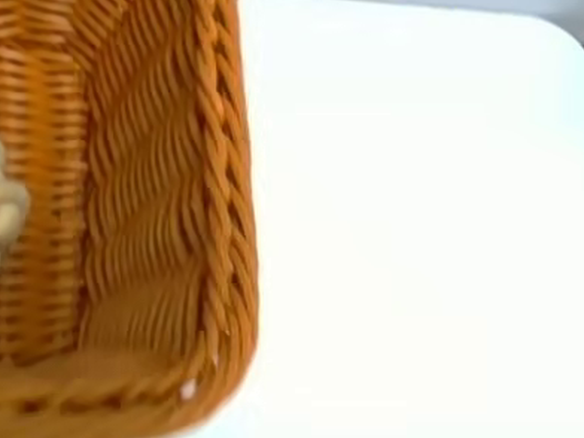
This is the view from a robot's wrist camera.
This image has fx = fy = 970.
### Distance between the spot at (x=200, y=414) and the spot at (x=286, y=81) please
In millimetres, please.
189 mm

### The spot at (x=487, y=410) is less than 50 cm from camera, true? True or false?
true

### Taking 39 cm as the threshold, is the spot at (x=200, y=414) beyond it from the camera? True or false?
false

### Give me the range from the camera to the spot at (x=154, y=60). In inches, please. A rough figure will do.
12 in

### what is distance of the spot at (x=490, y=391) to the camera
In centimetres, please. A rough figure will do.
36 cm

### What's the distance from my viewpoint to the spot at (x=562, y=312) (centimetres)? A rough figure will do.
39 cm

